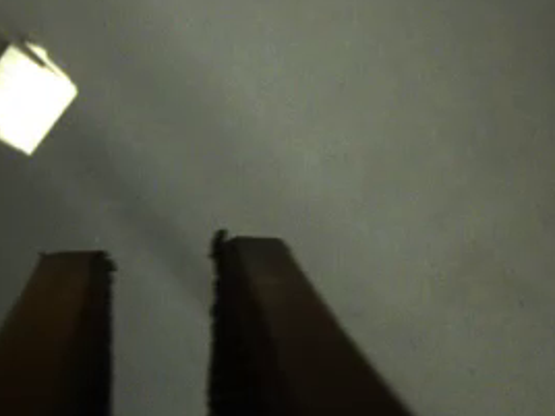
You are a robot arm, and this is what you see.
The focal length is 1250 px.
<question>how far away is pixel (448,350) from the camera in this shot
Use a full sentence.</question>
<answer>Pixel (448,350) has a depth from the camera of 333 mm.</answer>
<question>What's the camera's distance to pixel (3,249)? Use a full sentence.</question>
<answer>From the viewpoint of this photo, pixel (3,249) is 307 mm away.</answer>
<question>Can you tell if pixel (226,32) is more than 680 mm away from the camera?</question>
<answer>no</answer>
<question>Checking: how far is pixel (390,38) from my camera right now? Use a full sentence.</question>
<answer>Pixel (390,38) has a depth from the camera of 311 mm.</answer>
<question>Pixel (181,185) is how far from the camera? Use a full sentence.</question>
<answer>In camera coordinates, pixel (181,185) has a depth of 313 mm.</answer>
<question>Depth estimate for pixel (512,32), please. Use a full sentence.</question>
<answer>From the look of it, pixel (512,32) is 315 mm from the camera.</answer>
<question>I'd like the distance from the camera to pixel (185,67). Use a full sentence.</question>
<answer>The depth at pixel (185,67) is 305 mm.</answer>
